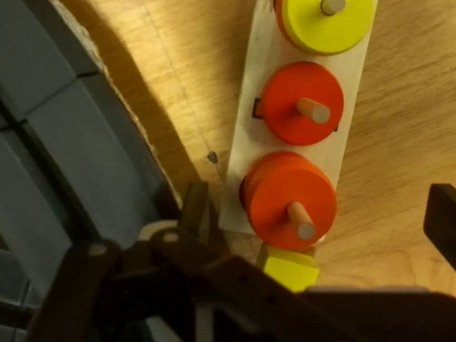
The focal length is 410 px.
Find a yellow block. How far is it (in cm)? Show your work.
Pixel: (291, 269)
Edge pixels: (257, 261), (317, 278)
Size in pixels = sqrt((317 - 257)^2 + (278 - 261)^2) = 62 px
Actual size: about 2.9 cm
Distance = focal length * actual size / size in pixels = 410 * 2.9 / 62 = 19.2 cm
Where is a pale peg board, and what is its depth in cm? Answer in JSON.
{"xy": [246, 136], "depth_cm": 19.0}
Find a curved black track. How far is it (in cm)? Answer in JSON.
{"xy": [46, 108], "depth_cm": 14.5}
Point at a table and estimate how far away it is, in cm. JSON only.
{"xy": [419, 108], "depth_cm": 20.7}
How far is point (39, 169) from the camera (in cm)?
15.6
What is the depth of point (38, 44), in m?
0.140
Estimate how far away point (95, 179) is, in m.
0.152
